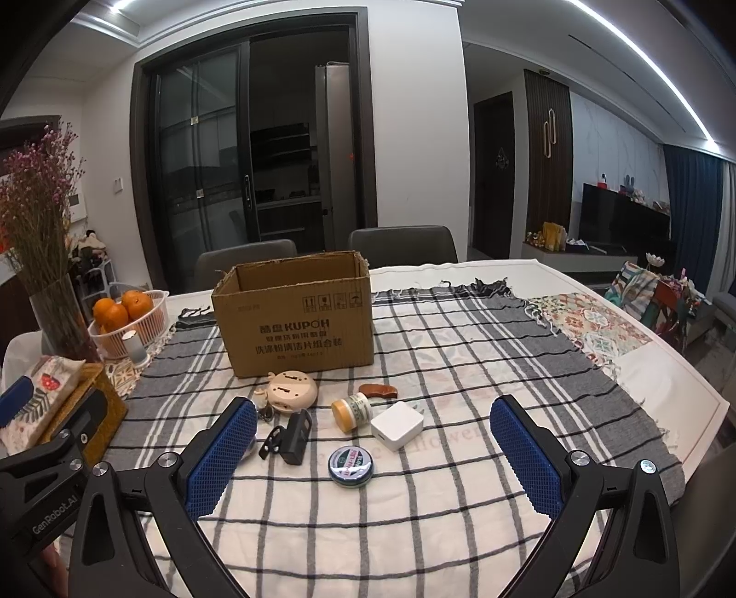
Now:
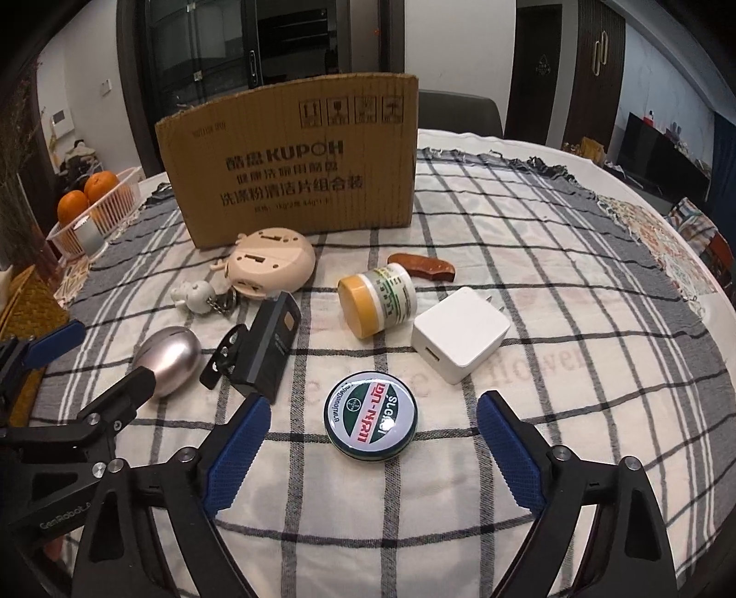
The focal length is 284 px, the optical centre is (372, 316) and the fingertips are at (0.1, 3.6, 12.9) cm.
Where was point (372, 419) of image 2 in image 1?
[350, 466]
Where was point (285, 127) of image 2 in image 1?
[295, 311]
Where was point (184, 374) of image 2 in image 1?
[247, 453]
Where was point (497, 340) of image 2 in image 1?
[416, 428]
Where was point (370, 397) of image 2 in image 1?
[349, 457]
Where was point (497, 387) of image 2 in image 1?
[419, 451]
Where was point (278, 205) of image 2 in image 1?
[291, 355]
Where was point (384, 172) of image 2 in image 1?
[354, 335]
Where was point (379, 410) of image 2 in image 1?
[354, 462]
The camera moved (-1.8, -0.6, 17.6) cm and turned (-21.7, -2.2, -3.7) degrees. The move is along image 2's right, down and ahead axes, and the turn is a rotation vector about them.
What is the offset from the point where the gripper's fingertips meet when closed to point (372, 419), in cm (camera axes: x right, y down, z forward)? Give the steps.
Same point in image 1: (350, 466)
Lens distortion: too large to triangulate
Estimated depth ≈ 13.5 cm
Right of the camera ≈ 0.0 cm
Down from the camera ≈ 5.1 cm
From the fingertips = (right, down, depth) - fingertips = (0.0, 5.1, 13.5) - (0.1, 3.6, 12.9) = (-0.1, 1.5, 0.6) cm
Would the fingertips close on that exact spot? maybe
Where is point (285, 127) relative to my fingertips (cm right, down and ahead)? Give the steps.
Same point in image 1: (295, 311)
Lens distortion: too large to triangulate
Estimated depth ≈ 17.8 cm
Right of the camera ≈ -6.8 cm
Down from the camera ≈ -14.8 cm
From the fingertips = (right, down, depth) - fingertips = (-6.8, -14.8, 17.8) - (0.1, 3.6, 12.9) = (-6.9, -18.4, 4.9) cm
Would the fingertips close on that exact spot? no
